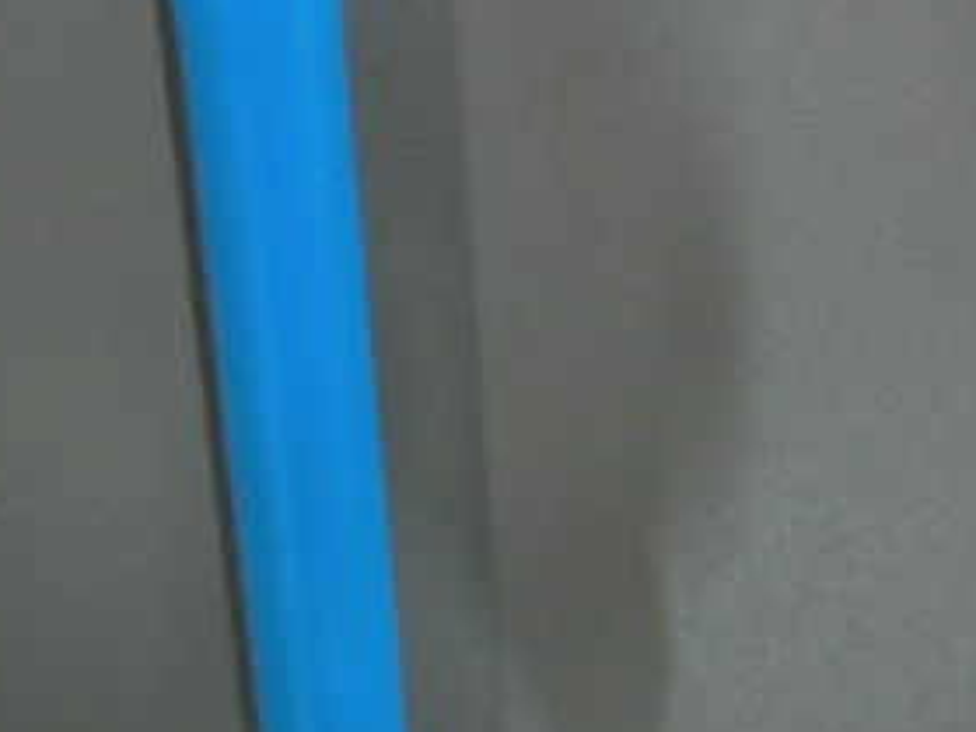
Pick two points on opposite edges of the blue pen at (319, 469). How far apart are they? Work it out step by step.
True span ≈ 1.5 cm
Endpoints: (228, 478), (378, 464)
Apparent span = sqrt((378 - 228)^2 + (478 - 464)^2) = 151 px
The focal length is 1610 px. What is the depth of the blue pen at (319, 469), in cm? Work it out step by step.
Distance = focal length * true span / apparent span = 1610 * 1.5 / 151 = 16.0 cm
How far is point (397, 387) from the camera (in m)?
0.171
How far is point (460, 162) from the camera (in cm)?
16.6
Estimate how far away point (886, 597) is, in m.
0.179
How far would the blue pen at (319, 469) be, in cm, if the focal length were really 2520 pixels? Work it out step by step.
Distance = focal length * true span / apparent span = 2520 * 1.5 / 151 = 25.0 cm
